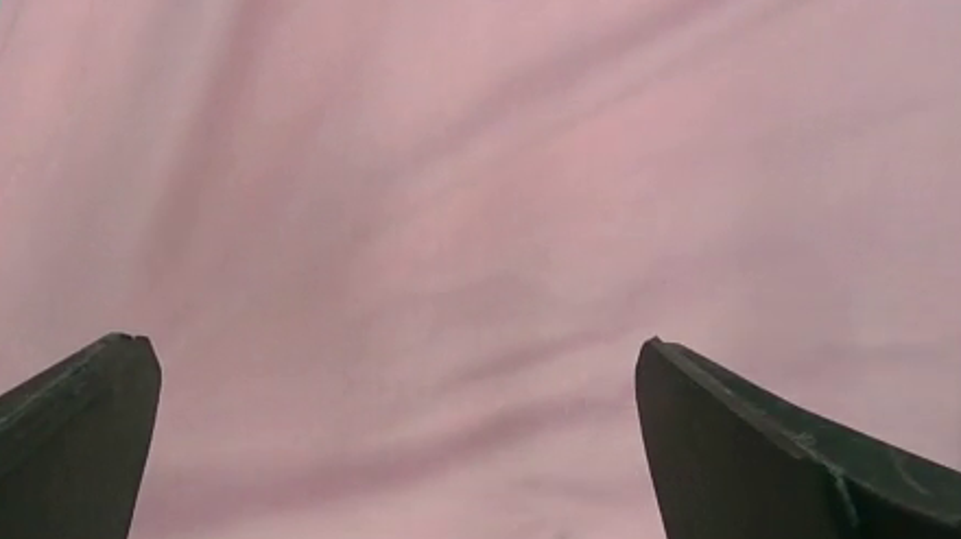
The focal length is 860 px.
Q1. What about the pink cloth at (424, 70), within 0.2 m of the jaw tips? True or false?
A1. True.

